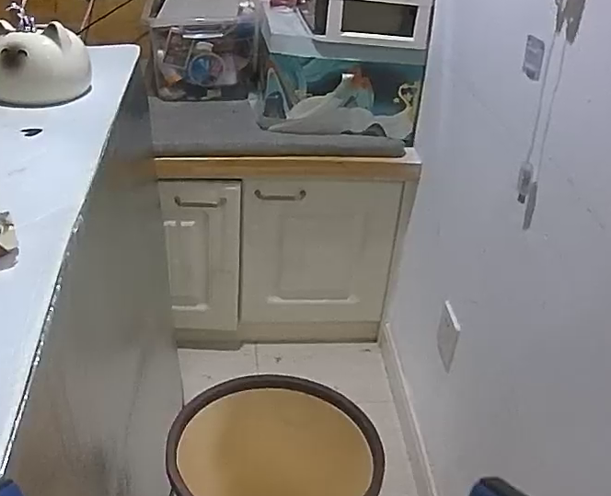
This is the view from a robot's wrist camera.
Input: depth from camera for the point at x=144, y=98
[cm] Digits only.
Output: 120.7
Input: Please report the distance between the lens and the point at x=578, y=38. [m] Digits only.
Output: 0.759
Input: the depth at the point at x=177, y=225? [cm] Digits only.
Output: 144.6
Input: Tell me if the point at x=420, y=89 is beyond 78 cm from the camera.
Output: yes
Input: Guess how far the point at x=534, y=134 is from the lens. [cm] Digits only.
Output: 89.1
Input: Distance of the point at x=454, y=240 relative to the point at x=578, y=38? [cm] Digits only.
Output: 52.4
